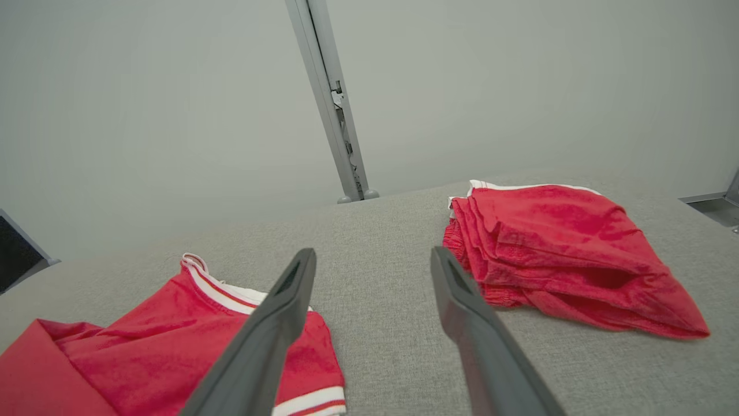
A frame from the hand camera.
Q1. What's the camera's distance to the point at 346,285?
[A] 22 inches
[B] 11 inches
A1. B

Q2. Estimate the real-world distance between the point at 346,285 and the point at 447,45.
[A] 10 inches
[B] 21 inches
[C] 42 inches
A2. B

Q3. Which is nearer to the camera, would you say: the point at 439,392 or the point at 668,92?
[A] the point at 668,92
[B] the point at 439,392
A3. B

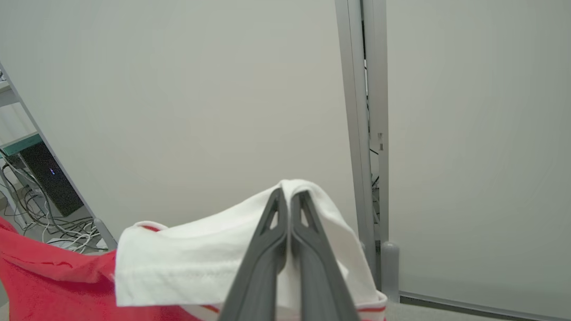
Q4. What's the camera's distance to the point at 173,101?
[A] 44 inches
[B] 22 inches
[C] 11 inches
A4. B

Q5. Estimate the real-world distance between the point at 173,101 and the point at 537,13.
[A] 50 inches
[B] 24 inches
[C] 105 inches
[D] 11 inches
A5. B

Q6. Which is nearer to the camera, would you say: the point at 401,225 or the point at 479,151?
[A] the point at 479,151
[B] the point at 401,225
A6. A

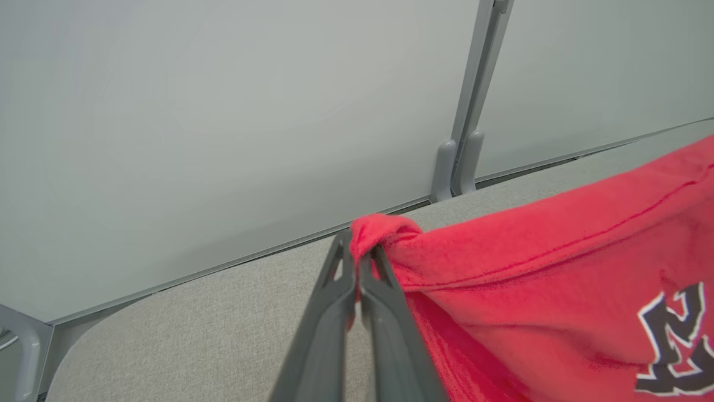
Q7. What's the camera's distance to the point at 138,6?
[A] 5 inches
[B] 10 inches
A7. B

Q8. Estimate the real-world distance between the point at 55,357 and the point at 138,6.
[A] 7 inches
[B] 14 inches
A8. B

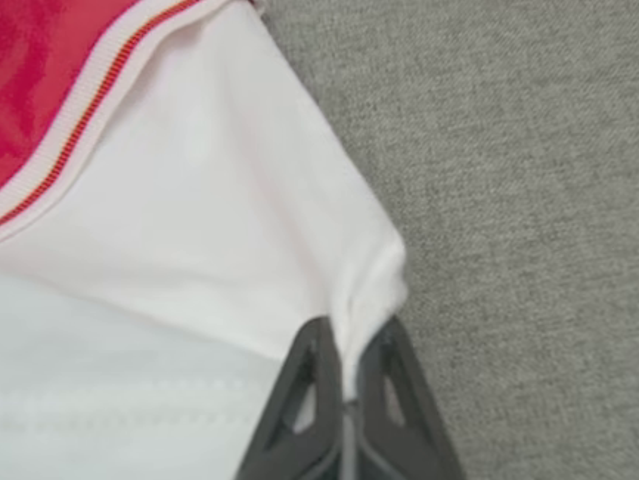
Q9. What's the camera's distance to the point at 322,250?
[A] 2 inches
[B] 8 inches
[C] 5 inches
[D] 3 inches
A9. C

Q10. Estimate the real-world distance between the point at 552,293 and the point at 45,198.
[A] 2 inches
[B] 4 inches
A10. B

